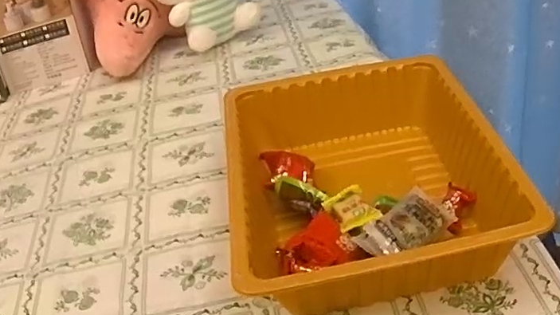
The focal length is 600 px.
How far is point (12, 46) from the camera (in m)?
0.763
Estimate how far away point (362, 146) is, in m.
0.578
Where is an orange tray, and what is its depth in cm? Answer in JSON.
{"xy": [393, 127], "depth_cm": 59.0}
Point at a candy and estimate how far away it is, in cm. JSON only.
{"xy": [460, 198], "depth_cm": 46.9}
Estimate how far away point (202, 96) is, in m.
0.702
